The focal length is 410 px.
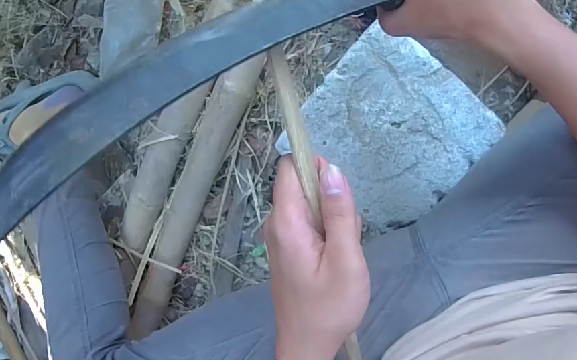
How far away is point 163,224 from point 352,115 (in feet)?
1.035

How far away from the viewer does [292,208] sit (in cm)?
24.7

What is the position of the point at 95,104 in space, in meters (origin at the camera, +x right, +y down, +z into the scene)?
(-0.093, -0.038, 0.180)

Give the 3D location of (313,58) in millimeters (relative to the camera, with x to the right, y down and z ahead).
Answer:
(30, -161, 528)

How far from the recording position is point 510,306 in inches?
10.42

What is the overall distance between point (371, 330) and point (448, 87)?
26.8 cm

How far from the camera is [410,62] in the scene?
1.376 ft

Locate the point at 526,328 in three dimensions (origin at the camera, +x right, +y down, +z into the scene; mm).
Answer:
(170, 105, 247)

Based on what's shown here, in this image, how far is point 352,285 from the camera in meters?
0.231

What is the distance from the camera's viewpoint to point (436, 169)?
442 millimetres

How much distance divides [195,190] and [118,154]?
0.192m

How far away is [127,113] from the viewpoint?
0.176 metres

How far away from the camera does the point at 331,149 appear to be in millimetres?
453

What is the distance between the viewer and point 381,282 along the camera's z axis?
0.354 meters

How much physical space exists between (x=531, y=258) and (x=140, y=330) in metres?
0.585

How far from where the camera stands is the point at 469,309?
287mm

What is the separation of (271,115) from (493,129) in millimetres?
286

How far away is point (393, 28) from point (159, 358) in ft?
1.241
